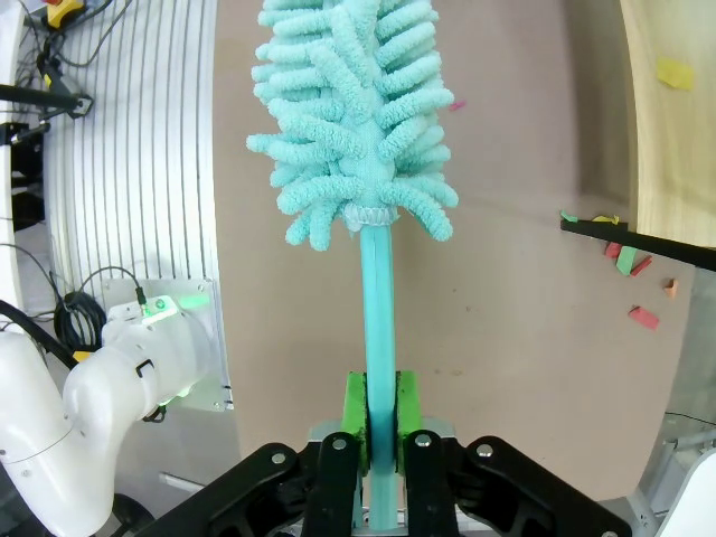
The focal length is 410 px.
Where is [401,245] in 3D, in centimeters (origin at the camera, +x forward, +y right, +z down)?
(43.0, 4.7, -3.5)

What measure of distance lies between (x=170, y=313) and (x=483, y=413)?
1.604 ft

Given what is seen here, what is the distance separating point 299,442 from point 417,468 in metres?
0.45

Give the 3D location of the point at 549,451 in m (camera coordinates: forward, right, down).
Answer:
(0.454, 0.252, 0.226)

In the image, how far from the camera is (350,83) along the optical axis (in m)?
0.11

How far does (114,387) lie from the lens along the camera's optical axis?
43.2 cm

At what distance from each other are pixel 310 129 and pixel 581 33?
0.43 m

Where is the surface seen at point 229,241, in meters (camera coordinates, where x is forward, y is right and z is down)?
(0.457, -0.149, -0.044)

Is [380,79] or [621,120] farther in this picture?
[621,120]

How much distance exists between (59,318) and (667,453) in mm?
2161

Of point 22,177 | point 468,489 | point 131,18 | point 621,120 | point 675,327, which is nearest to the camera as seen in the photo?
point 468,489

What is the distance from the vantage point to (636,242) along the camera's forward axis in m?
0.24

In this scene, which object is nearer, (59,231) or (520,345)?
(520,345)

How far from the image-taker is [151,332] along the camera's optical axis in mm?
547

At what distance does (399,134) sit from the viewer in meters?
0.11

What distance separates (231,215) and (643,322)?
51.3 centimetres

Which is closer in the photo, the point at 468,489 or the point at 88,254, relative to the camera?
the point at 468,489

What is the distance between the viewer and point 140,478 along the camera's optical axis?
5.622 ft

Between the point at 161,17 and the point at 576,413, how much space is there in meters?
0.89

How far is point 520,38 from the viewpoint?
1.189 ft

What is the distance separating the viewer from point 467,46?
1.227ft

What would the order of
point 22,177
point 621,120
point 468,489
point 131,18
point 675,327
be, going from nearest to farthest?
point 468,489 < point 621,120 < point 675,327 < point 131,18 < point 22,177

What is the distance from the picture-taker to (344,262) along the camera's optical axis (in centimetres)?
44.3
